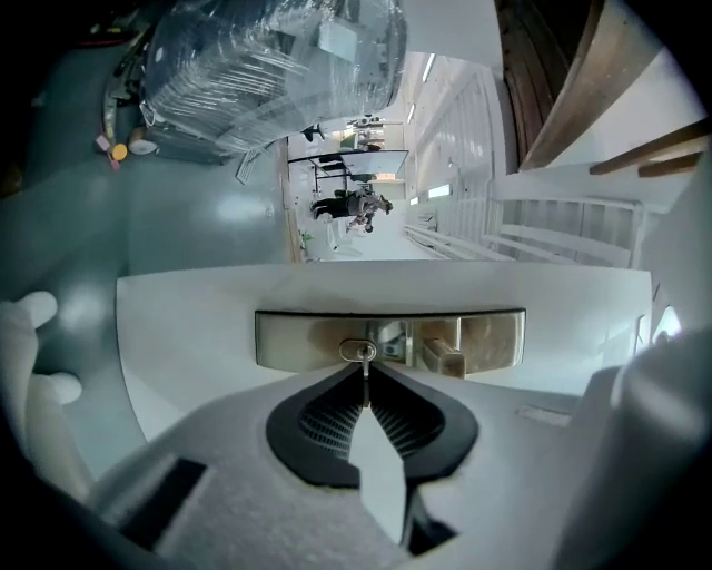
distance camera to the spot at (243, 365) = 18 centimeters
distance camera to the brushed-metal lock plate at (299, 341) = 17 centimeters
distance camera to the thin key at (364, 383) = 10 centimeters
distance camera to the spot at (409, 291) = 17 centimeters
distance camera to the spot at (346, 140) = 331 centimeters
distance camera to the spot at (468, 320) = 16 centimeters
